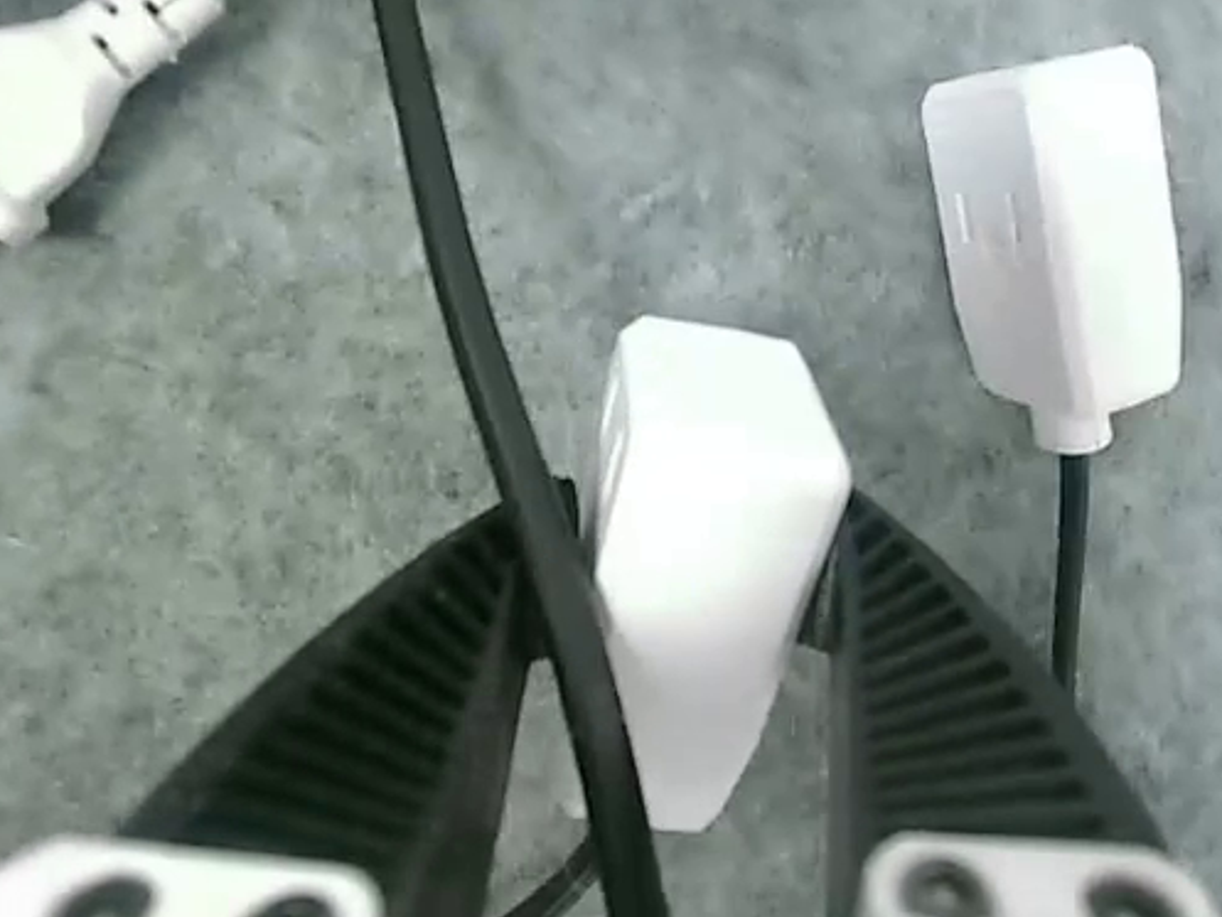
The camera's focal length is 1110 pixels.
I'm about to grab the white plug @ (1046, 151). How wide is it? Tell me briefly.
32 mm, roughly.
